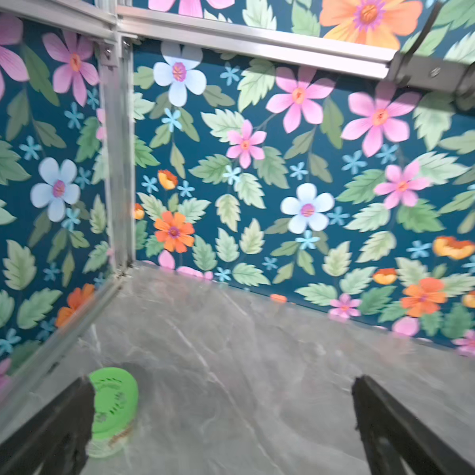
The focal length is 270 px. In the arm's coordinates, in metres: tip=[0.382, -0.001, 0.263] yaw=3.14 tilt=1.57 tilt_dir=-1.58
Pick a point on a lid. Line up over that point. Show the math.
Lid: pixel (115, 401)
Spot straight below the gripper: below the image
Offset right in the image ≈ -0.090 m
Offset up in the image ≈ 0.115 m
Image right, in the arm's axes = (cos(yaw), sin(yaw)) = (cos(3.14), sin(3.14)) = (-1.000, 0.002)
Image up, in the arm's axes = (-sin(yaw), cos(yaw)) = (-0.002, -1.000)
Move = offset right × image right + offset up × image up = -0.090 × (-1.000, 0.002) + 0.115 × (-0.002, -1.000) = (0.090, -0.115) m
Target = tip + move = (0.382, -0.001) + (0.090, -0.115) = (0.472, -0.116) m
Length of the move = √(0.090² + (-0.115)²) = 0.146 m
Already lined up (within 0.02 m)? 0.146 ≥ 0.02, so no
